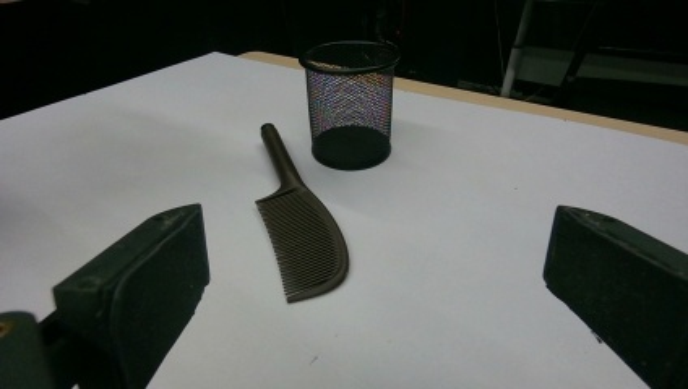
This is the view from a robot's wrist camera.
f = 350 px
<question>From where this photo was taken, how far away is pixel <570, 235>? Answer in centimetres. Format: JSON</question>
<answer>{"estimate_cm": 8.1}</answer>
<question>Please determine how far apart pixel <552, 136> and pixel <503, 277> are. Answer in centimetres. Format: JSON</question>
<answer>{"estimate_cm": 22.2}</answer>
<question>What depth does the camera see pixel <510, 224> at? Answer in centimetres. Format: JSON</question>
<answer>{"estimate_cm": 27.6}</answer>
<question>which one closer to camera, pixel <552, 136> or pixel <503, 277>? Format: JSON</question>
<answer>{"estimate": "pixel <503, 277>"}</answer>
